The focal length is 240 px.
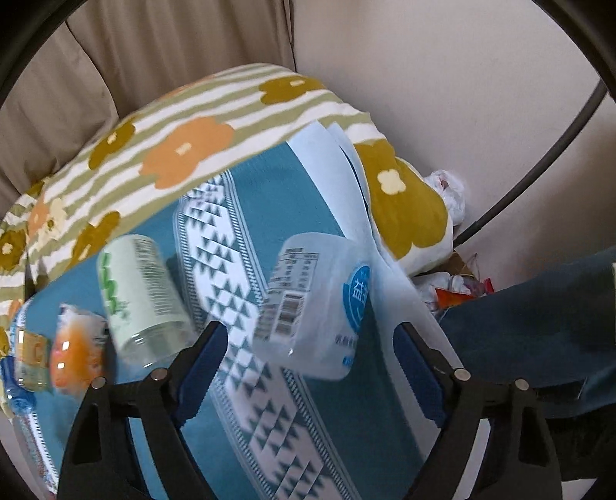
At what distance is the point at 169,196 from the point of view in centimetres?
46.8

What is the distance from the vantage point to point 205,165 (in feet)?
1.63

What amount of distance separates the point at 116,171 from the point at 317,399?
0.82m

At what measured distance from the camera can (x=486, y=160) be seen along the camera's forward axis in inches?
15.65

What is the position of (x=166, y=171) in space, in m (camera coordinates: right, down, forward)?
(-0.366, -0.236, 0.502)

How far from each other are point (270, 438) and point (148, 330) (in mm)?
112

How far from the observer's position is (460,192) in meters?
0.50

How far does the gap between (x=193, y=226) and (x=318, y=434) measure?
0.685ft

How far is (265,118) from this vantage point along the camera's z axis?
1.795ft

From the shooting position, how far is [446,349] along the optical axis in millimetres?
102

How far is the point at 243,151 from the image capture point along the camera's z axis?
49.7cm

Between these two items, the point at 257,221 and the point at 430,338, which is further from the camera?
the point at 257,221

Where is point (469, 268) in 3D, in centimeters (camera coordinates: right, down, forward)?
(48.5, 1.9, 59.0)

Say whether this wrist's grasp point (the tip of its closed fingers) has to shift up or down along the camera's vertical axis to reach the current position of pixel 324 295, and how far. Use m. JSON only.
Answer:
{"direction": "up", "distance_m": 0.020}

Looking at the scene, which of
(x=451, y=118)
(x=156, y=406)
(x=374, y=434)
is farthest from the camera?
(x=451, y=118)

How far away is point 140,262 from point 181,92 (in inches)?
37.43

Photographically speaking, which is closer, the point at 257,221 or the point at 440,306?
the point at 257,221

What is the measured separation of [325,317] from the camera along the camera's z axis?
0.12 metres

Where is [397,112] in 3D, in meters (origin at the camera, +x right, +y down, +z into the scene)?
(0.273, -0.457, 0.581)

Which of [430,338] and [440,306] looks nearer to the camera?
[430,338]

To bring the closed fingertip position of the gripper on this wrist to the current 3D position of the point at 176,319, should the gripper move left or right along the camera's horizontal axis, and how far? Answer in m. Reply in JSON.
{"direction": "left", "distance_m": 0.085}

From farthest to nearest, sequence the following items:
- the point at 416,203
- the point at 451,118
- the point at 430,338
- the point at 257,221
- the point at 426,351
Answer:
the point at 451,118, the point at 416,203, the point at 257,221, the point at 430,338, the point at 426,351

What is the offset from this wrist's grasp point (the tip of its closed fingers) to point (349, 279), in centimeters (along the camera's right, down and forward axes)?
(2.1, -2.8, -0.6)

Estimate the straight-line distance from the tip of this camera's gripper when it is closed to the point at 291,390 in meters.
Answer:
0.06

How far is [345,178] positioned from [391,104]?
0.62 meters

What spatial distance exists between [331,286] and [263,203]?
12.9cm

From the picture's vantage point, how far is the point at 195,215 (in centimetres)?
21.3
